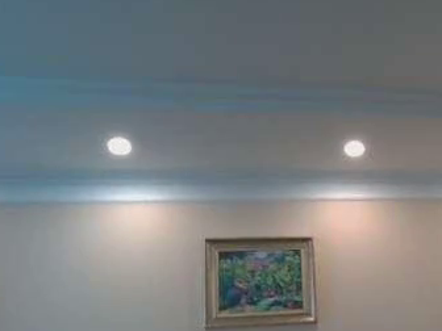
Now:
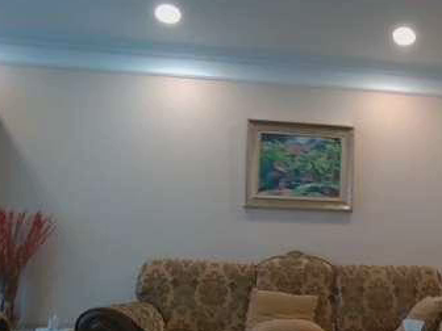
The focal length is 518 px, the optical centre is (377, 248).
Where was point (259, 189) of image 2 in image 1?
[220, 309]
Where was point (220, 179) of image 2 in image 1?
[178, 302]
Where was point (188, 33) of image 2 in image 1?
[140, 161]
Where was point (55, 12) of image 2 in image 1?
[3, 152]
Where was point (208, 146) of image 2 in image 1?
[165, 269]
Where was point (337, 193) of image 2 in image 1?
[300, 305]
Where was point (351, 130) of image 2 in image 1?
[310, 240]
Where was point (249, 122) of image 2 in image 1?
[206, 242]
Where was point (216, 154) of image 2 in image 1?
[173, 277]
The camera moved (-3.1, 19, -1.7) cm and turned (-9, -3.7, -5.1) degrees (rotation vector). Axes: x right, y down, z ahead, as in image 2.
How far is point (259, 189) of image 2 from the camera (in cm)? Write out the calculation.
Match in image 1: (220, 309)
Lens distortion: small
With the camera's turn undone = (220, 309) rotated by (9, 3.7, 5.1) degrees = (255, 215)
Parallax in y = 215 − 189 = 26 px
Pixels from centre = 215 − 248 = -33 px
Depth = (focal length × move down − pixels from centre × move ahead) / parallax = (518 × 19 − (-33) × (-1.7)) / 26 = (9842 − 56.1) / 26 = 9785.9 / 26 = 376.4 cm
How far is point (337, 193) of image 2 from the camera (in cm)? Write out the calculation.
Match in image 1: (300, 305)
Lens distortion: small
With the camera's turn undone = (300, 305) rotated by (9, 3.7, 5.1) degrees = (333, 218)
Parallax in y = 218 − 193 = 25 px
Pixels from centre = 218 − 248 = -30 px
Depth = (focal length × move down − pixels from centre × move ahead) / parallax = (518 × 19 − (-30) × (-1.7)) / 25 = (9842 − 51) / 25 = 9791 / 25 = 391.6 cm
